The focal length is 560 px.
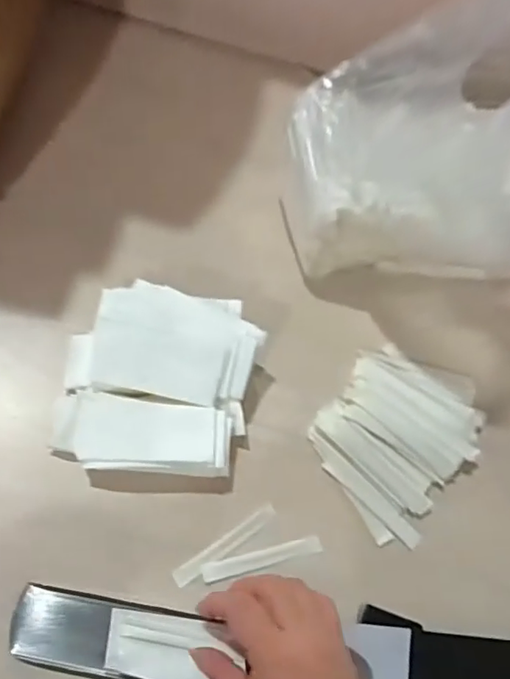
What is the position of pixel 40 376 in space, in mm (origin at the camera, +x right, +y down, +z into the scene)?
(-169, 29, 425)

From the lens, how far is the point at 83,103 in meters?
0.550

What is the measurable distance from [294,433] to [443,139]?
0.214m

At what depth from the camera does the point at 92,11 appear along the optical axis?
1.978ft

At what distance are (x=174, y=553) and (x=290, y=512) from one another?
0.093 m

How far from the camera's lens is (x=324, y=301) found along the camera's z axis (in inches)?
19.95

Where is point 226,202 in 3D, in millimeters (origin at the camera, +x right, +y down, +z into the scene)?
(-30, -108, 525)

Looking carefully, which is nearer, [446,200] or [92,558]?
[92,558]

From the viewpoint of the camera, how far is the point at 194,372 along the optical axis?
1.362 feet

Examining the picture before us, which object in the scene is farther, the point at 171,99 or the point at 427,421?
the point at 171,99

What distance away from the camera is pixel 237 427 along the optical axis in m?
0.422

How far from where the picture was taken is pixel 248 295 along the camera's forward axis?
0.498 m

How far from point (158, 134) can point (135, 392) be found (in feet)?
0.850

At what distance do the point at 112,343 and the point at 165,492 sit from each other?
119 mm

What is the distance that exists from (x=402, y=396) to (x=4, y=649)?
355mm

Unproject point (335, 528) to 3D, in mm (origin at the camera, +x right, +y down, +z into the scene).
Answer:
(60, 143, 412)

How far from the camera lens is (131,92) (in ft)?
1.878

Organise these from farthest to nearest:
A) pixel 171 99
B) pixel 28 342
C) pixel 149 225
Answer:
pixel 171 99
pixel 149 225
pixel 28 342

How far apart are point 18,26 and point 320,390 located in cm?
37.6

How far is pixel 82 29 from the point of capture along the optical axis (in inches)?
23.23

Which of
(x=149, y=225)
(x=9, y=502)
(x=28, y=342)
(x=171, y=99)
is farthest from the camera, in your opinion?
(x=171, y=99)

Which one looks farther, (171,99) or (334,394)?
(171,99)

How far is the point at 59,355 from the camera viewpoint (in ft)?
1.426
